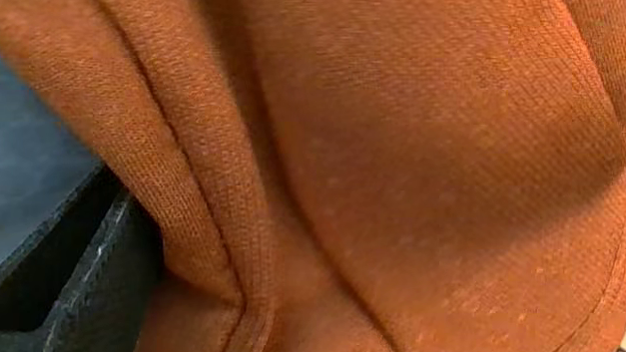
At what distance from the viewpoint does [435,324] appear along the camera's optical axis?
0.380 feet

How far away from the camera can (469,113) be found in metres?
0.091

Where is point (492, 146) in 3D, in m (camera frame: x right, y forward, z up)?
(0.027, 0.094, 0.005)

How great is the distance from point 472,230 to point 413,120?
0.94 inches

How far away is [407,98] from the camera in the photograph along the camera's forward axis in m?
0.090

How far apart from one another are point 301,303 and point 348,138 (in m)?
0.037

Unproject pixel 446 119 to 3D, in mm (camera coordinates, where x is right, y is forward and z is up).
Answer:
(19, 91, 8)

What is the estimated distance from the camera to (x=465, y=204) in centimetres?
10.0

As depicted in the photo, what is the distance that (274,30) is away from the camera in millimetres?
88

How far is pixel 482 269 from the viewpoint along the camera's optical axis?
110mm

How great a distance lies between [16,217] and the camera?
0.112 meters

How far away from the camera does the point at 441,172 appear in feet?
0.316

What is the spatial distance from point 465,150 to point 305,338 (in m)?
0.049

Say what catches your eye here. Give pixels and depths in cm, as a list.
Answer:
- hanging rust hem (441, 280): 11.0 cm
